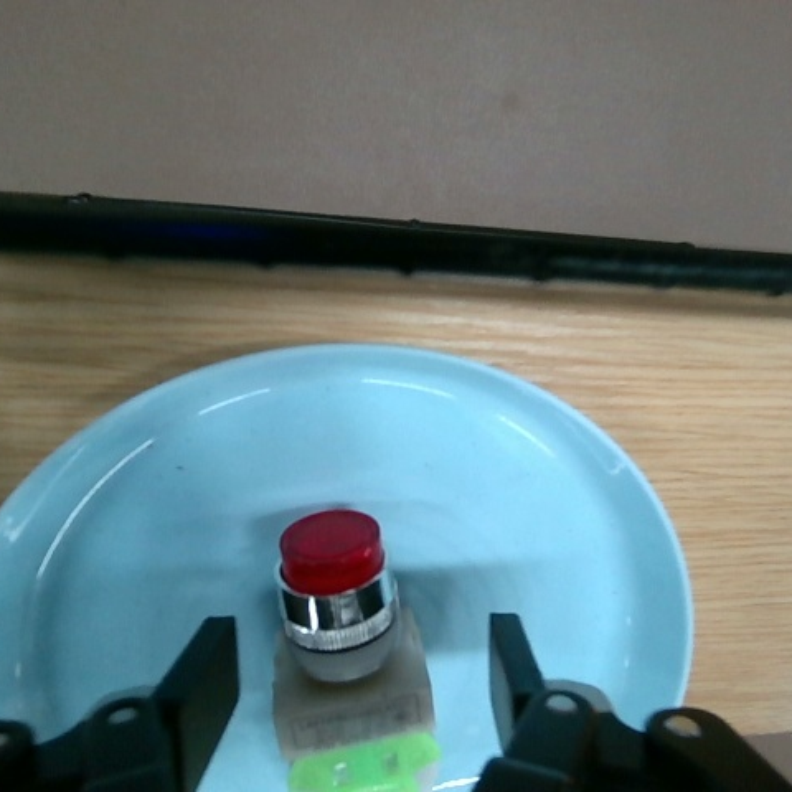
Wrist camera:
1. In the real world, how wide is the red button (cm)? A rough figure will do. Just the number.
2
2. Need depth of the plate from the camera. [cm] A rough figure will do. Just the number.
17
